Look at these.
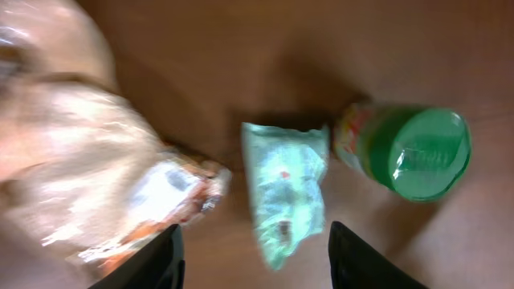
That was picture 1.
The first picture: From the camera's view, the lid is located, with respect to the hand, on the right.
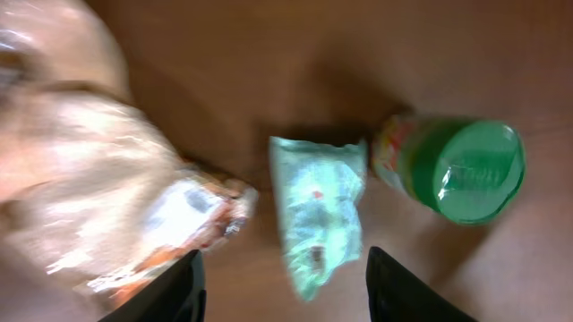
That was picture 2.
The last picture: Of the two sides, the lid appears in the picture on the right.
